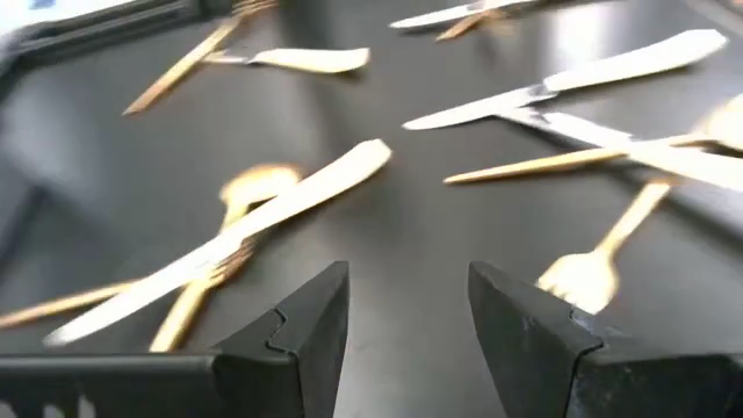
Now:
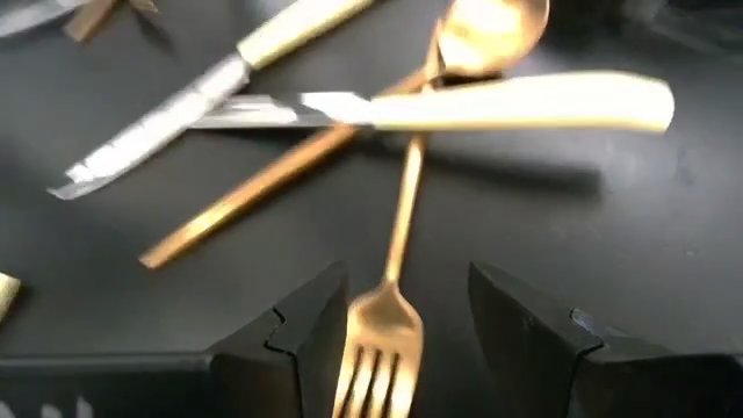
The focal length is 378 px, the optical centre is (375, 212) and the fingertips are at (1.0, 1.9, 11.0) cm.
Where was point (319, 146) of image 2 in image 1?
[578, 157]
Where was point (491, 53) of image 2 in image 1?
out of view
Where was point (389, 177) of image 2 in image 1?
[622, 196]
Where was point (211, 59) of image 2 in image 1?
[523, 80]
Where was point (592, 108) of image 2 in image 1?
out of view
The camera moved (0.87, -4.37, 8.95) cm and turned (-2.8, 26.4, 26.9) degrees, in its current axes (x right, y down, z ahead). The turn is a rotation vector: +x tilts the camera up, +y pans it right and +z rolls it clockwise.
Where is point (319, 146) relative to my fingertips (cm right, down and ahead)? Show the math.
In image 1: (578, 157)
Lens distortion: small
Corrected for the turn = (578, 157) rotated by (2.8, -26.4, -26.9) degrees = (349, 105)
Disparity in y = 105 - 146 = -41 px
Pixels from centre = 105 - 212 = -107 px
Depth = (focal length * move down - pixels from centre * move ahead) / disparity = (378 * (-4.37) - (-107) * 8.95) / (-41) = (-1651.86 - (-957.65)) / (-41) = -694.21 / (-41) = 16.9 cm
Right of the camera = (x - centre x) * depth / focal length = (319 - 375) * 16.9 / 378 = -2.5 cm
Down from the camera = (y - centre y) * depth / focal length = (146 - 212) * 16.9 / 378 = -3.0 cm
From the fingertips = (right, down, depth) - fingertips = (-2.5, -3.0, 16.9) - (1.0, 1.9, 11.0) = (-3.5, -4.9, 5.9) cm
Is that point where the fingertips would close? no
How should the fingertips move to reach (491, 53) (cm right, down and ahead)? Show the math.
In image 1: out of view, so can't triangulate
Depth ≈ 16.8 cm
Right of the camera = (x - centre x) * depth / focal length = (491 - 375) * 16.8 / 378 = 5.2 cm
Down from the camera = (y - centre y) * depth / focal length = (53 - 212) * 16.8 / 378 = -7.1 cm
From the fingertips = (right, down, depth) - fingertips = (5.2, -7.1, 16.8) - (1.0, 1.9, 11.0) = (4.2, -9.0, 5.8) cm
Is that point where the fingertips would close? no
